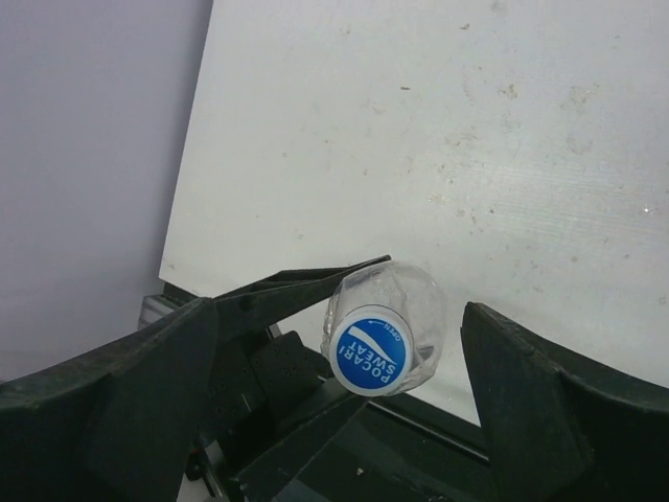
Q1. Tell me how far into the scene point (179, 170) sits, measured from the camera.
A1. 0.795 metres

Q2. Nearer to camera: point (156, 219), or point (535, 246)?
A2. Point (535, 246)

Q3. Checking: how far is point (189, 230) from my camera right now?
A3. 0.752 metres

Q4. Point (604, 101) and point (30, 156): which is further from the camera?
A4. Point (30, 156)

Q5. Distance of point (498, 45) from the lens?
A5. 0.481 metres

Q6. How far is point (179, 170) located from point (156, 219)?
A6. 0.092 metres

